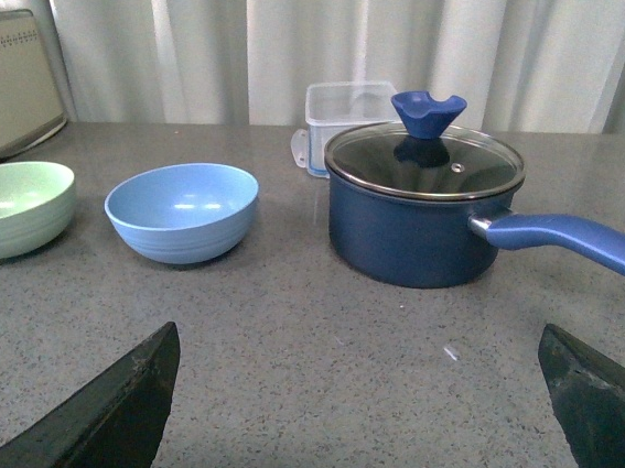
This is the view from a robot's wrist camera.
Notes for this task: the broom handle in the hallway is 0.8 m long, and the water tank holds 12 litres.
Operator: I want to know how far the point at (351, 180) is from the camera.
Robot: 341 millimeters
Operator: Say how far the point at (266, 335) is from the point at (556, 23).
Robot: 652 millimeters
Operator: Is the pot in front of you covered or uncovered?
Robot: The pot is covered with a lid.
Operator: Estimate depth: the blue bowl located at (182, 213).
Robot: 450 millimeters
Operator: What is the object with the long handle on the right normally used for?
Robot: Cooking food
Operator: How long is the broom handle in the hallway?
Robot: 0.8 m
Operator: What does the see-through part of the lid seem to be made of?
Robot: It seems to be made of tinted glass.
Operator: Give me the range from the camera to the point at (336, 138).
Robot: 414 millimeters
